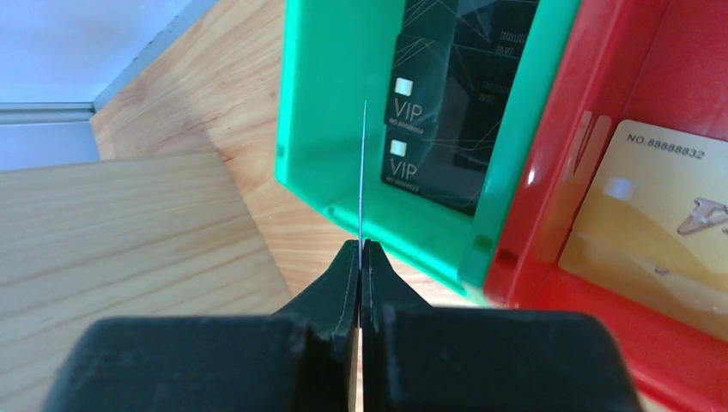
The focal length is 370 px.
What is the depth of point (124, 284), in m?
0.28
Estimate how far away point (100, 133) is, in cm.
64.8
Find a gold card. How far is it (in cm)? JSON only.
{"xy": [646, 248], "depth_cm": 15.4}
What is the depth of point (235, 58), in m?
0.33
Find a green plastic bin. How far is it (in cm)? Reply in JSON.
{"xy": [342, 32], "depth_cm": 18.0}
